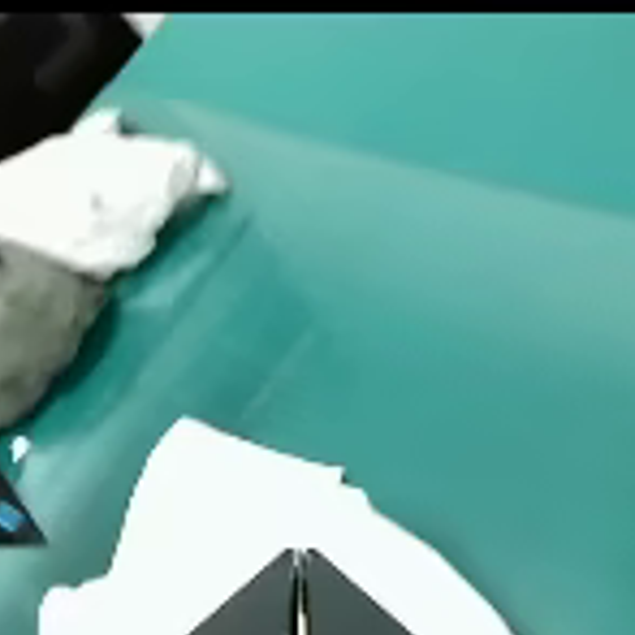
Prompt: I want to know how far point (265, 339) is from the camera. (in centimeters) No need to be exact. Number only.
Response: 76

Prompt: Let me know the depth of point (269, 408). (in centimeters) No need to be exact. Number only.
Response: 71

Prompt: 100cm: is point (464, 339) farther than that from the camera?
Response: No.

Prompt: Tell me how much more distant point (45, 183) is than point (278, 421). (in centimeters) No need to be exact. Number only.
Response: 16

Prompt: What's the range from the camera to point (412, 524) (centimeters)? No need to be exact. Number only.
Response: 61

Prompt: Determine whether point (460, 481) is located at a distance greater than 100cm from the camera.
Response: No.

